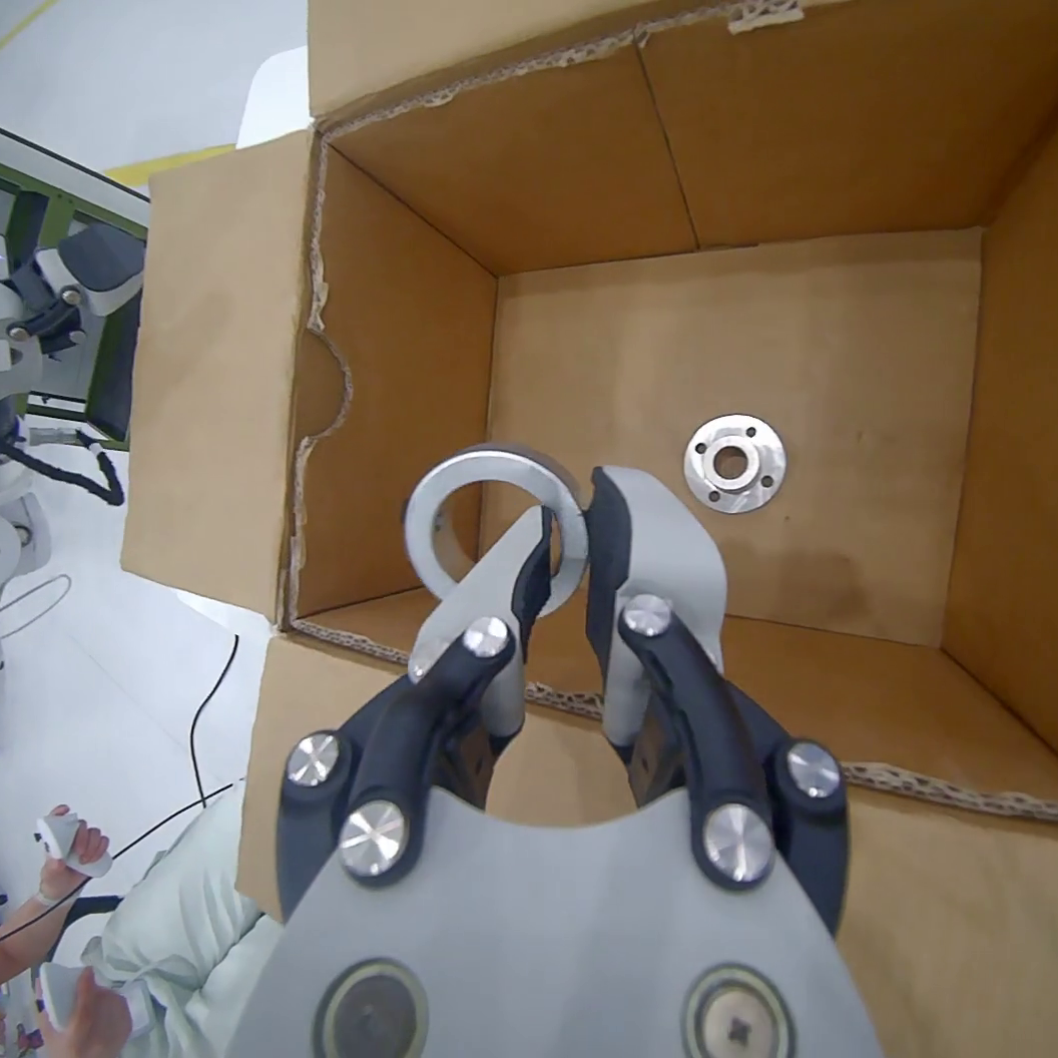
For the box versus the flat metal flange disc, the deeper object is the flat metal flange disc.
The real-world width of the flat metal flange disc is close to 59 mm.
